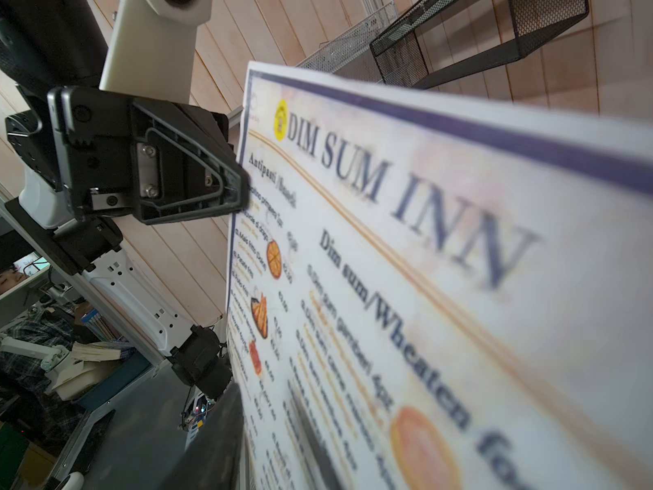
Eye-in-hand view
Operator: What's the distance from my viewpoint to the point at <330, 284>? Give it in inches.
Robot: 3.0 inches or so.
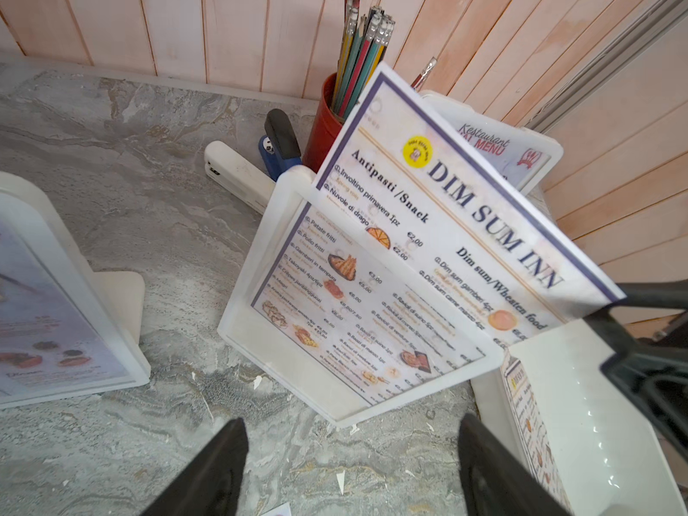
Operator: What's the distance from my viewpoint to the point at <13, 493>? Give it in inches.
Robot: 8.8 inches or so.
